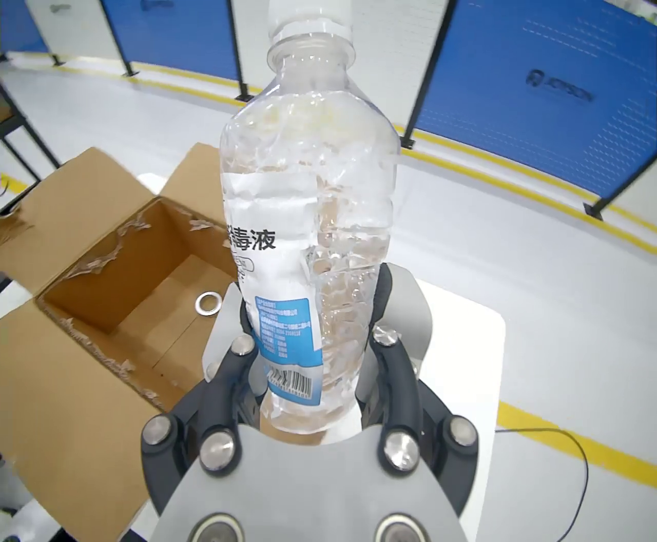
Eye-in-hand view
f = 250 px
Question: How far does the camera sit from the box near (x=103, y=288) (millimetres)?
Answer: 407 millimetres.

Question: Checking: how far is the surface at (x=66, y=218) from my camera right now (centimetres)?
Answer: 34.9 centimetres.

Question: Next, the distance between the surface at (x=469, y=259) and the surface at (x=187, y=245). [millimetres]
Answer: 1368 millimetres.

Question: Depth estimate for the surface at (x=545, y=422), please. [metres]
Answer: 0.915 metres.

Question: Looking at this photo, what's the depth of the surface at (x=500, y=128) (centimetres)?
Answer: 160.4 centimetres.

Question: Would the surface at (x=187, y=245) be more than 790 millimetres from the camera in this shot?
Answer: No.

